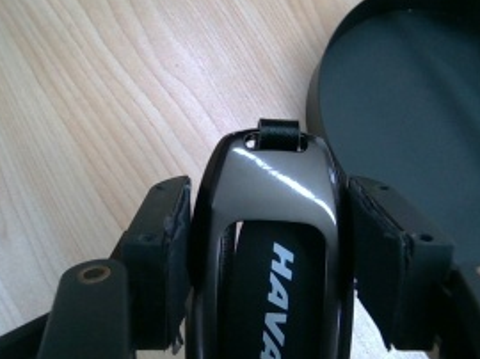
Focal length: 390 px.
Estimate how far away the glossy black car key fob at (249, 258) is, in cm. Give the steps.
Actual size: about 3.5 cm
Edge pixels: (191, 258), (349, 258)
Size in the image = 349 - 191 = 158 px
Distance = focal length * actual size / size in the image = 390 * 3.5 / 158 = 8.6 cm
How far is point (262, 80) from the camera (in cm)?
23.3
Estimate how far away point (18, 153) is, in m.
0.22
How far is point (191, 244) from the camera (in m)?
0.09
